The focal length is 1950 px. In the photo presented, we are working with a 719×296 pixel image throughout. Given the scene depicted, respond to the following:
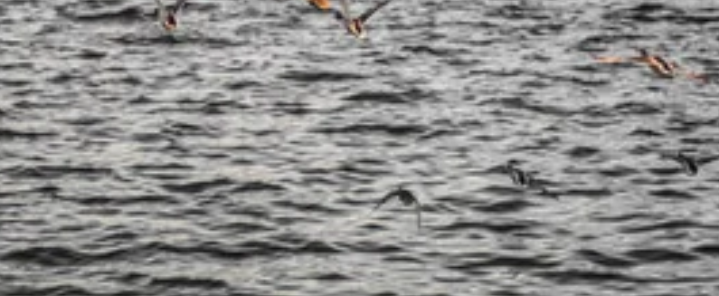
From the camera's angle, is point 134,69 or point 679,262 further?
point 134,69

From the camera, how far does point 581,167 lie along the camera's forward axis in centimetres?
2753

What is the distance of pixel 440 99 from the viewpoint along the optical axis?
3216 cm

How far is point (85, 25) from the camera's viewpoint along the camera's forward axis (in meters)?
38.8

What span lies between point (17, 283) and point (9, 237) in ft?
6.64

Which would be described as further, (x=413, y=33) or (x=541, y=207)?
(x=413, y=33)

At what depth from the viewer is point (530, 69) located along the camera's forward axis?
34485 millimetres

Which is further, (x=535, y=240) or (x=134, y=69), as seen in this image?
(x=134, y=69)

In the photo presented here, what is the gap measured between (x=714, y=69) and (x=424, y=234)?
11.5 metres

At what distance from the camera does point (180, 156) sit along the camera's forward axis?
2827 centimetres

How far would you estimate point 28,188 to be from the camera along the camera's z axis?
85.6ft

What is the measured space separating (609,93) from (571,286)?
10949 mm

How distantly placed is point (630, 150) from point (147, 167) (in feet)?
22.9

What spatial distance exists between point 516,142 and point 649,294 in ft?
25.9

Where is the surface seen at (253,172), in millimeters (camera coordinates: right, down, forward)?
(-1490, 344, 27435)

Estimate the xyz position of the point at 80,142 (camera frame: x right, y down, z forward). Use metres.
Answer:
(-4.15, -0.08, 28.89)

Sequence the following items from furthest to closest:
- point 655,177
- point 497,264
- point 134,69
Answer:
point 134,69
point 655,177
point 497,264

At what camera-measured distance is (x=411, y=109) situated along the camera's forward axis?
103 ft

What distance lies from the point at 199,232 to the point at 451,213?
330cm

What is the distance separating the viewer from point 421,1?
4208 centimetres

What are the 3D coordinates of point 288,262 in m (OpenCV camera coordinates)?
(-0.83, 1.34, 22.93)

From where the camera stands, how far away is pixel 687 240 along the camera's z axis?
2365 centimetres

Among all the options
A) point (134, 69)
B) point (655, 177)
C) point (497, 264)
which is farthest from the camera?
point (134, 69)
